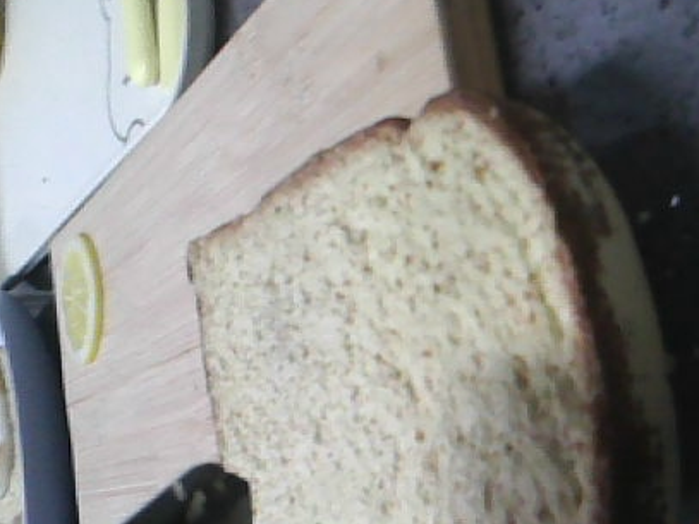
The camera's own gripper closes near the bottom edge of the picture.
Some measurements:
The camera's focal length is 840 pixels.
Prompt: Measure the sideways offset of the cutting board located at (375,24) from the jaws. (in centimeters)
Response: 2.7 centimeters left

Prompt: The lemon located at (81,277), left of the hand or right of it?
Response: Left

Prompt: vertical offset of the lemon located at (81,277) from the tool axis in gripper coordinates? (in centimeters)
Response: 5.7 centimeters down

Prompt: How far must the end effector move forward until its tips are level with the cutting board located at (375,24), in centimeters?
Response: 10.9 centimeters

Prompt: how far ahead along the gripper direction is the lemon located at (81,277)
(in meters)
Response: 0.254 meters

